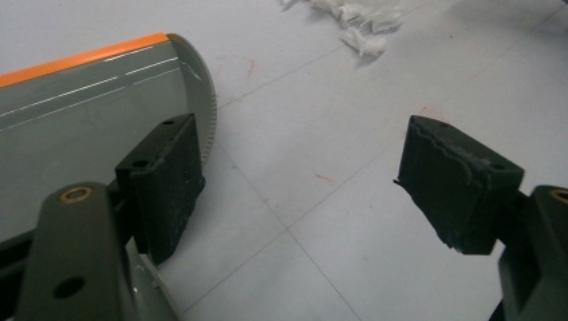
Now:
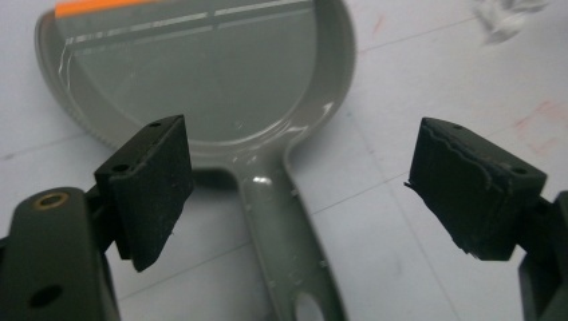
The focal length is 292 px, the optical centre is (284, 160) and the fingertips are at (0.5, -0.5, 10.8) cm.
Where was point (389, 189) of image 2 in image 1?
[291, 236]
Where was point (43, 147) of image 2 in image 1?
out of view
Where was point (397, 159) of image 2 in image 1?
[294, 202]
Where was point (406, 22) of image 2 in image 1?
[278, 62]
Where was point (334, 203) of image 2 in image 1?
[232, 272]
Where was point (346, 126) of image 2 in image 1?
[232, 180]
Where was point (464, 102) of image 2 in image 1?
[350, 125]
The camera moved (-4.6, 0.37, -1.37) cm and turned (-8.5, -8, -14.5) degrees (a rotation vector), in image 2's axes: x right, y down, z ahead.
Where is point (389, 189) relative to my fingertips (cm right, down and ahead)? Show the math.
Same point in image 1: (291, 236)
Lens distortion: small
Corrected for the turn = (291, 236) rotated by (8.5, 8, 14.5) degrees = (317, 196)
Shift in x = 317 − 389 = -72 px
Pixels from centre = 317 − 284 = 33 px
Depth = (focal length × move right − pixels from centre × move ahead) ÷ shift = (292 × (-4.6) − 33 × (-1.37)) ÷ (-72) = (-1343.2 − (-45.21)) ÷ (-72) = -1297.99 ÷ (-72) = 18.0 cm
Right of the camera = (x − centre x) × depth ÷ focal length = (389 − 284) × 18.0 ÷ 292 = 6.5 cm
Down from the camera = (y − centre y) × depth ÷ focal length = (189 − 160) × 18.0 ÷ 292 = 1.8 cm
From the fingertips = (right, down, depth) − fingertips = (6.5, 1.8, 18.0) − (0.5, -0.5, 10.8) = (6.0, 2.3, 7.2) cm
If I closed now, would that point be between the fingertips? no
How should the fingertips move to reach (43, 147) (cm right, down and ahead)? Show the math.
Same point in image 1: out of view, so can't triangulate
Depth by eye ≈ 16.0 cm
Right of the camera ≈ -13.4 cm
Down from the camera ≈ -0.7 cm
From the fingertips = (right, down, depth) − fingertips = (-13.4, -0.7, 16.0) − (0.5, -0.5, 10.8) = (-13.9, -0.2, 5.2) cm
If I closed now, would that point be between the fingertips? no
